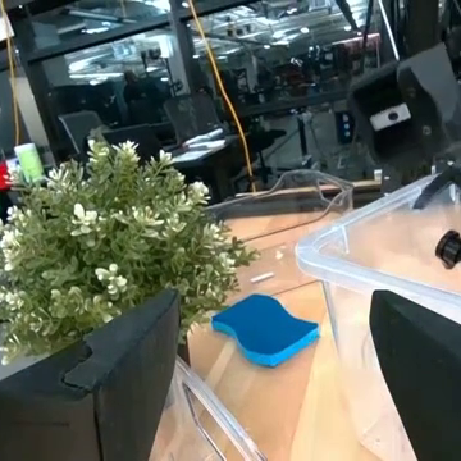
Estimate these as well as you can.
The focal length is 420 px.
Query: How far is it from the fingertips to the blue sponge seen at column 272, row 334? Report lengths in cm. Leave out the unit.
Result: 31.0
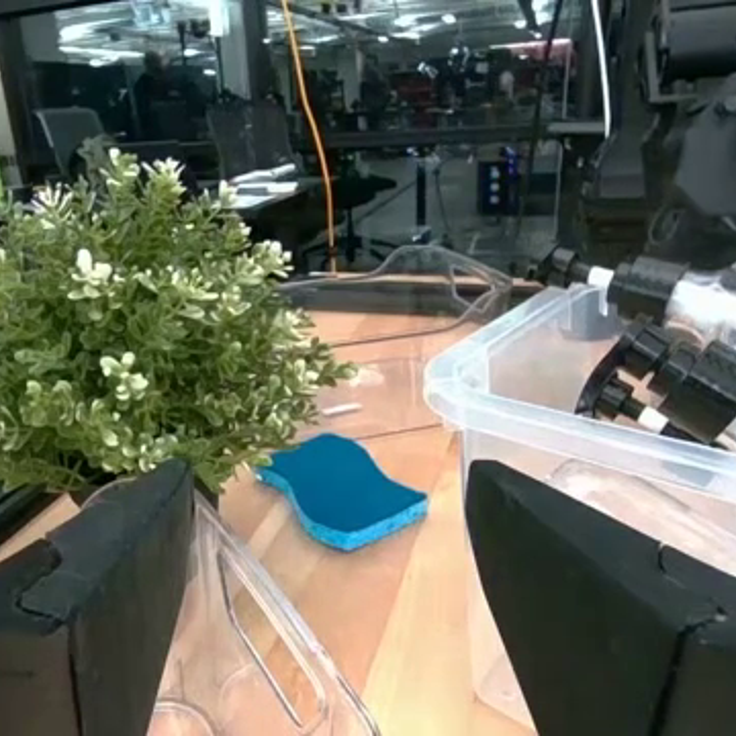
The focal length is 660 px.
Query: How far is it from the fingertips to the blue sponge? Report lengths in cm. Leave out the unit.
Result: 30.4
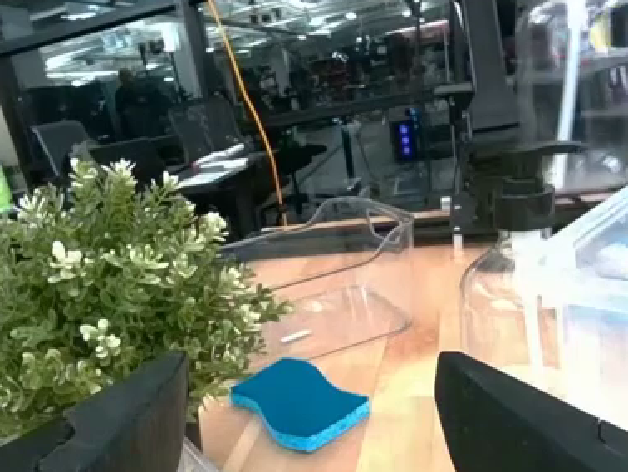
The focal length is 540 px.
Query: How far is it from the fingertips to the blue sponge? Report lengths in cm. Leave out the unit.
Result: 31.2
